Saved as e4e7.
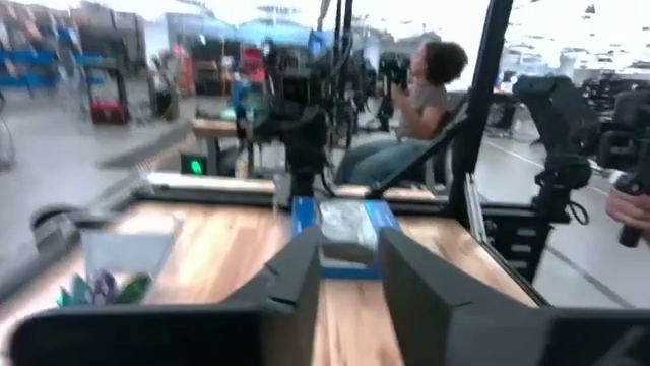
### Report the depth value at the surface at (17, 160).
2.99 meters

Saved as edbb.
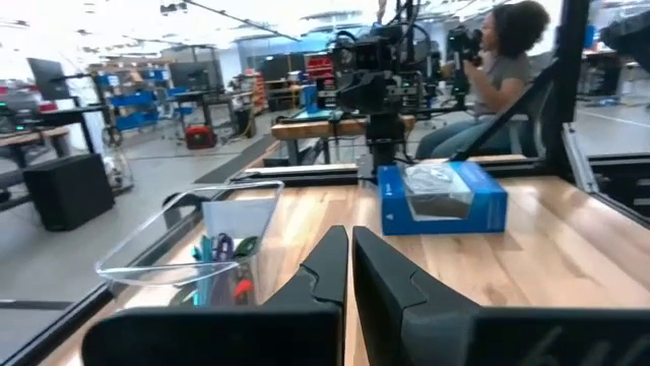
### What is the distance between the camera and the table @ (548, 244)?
0.44 meters

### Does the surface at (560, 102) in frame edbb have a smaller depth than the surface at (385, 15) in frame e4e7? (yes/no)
Yes

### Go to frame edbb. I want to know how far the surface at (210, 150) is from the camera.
4.65 meters

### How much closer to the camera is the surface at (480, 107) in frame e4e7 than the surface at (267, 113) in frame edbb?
4.30 meters

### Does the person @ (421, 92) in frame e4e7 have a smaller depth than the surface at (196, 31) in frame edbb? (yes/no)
Yes

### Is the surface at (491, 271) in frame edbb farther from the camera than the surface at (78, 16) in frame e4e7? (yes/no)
No

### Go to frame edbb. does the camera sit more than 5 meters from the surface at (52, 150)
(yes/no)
No

